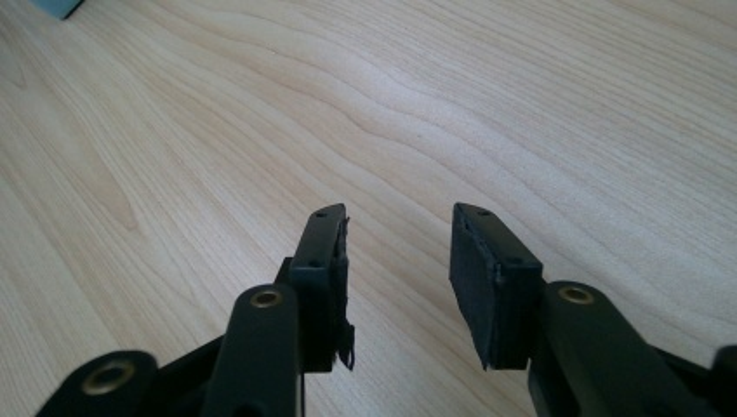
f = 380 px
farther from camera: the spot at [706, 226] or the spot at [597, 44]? the spot at [597, 44]
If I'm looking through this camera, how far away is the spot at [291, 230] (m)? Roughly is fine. 0.16 m
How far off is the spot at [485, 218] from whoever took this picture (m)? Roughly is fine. 0.09 m
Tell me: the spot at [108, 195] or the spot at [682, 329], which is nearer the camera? the spot at [682, 329]
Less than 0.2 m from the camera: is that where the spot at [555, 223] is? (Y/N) Y
